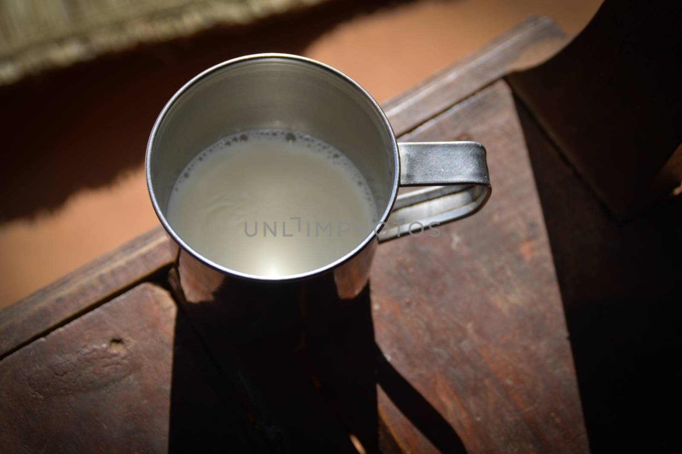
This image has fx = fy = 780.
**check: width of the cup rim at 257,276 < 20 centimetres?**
yes

